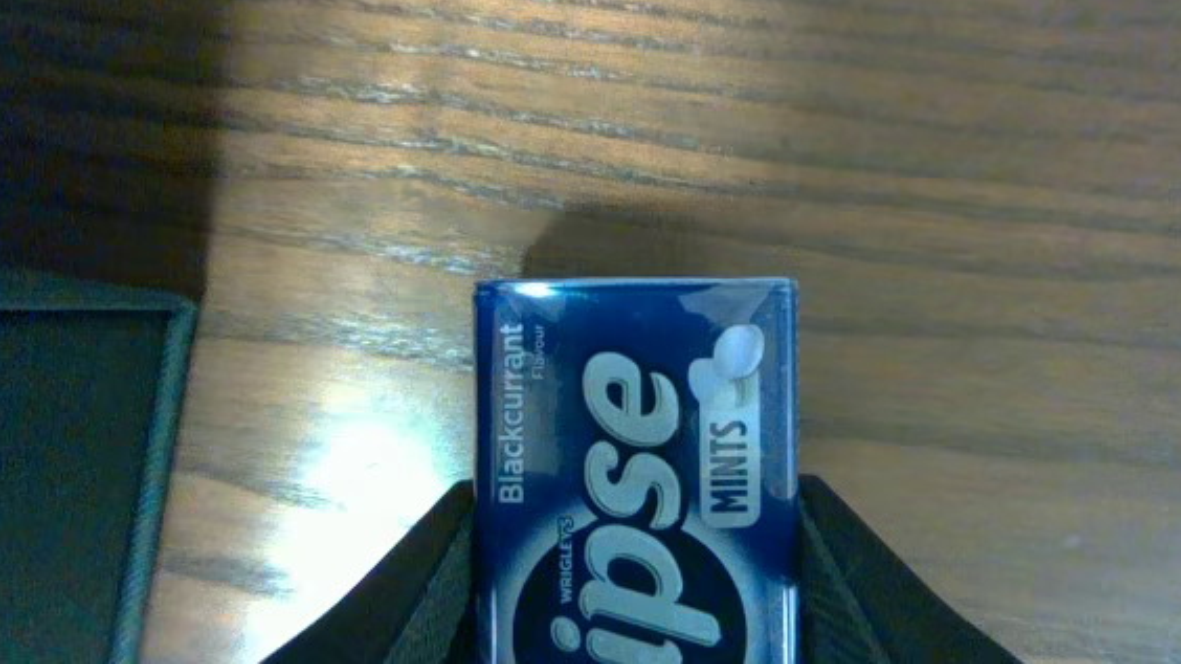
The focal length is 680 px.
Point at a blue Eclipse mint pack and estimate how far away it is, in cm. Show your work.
Pixel: (639, 514)
Edge pixels: (478, 471), (794, 471)
Apparent size = 794 − 478 = 316 px
Actual size ≈ 3.5 cm
Depth = focal length × actual size ÷ apparent size = 680 × 3.5 ÷ 316 = 7.5 cm
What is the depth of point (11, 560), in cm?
8.4
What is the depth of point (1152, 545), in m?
0.105
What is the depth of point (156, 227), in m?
0.104
